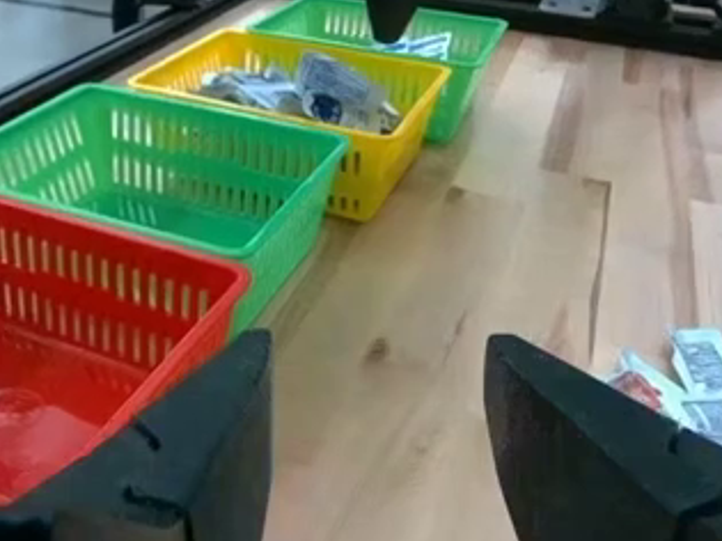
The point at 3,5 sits 319.5 centimetres from the camera.
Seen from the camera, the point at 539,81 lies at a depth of 61.2 centimetres.
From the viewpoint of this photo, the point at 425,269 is 38.4 centimetres away.
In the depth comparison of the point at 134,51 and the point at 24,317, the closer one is the point at 24,317.
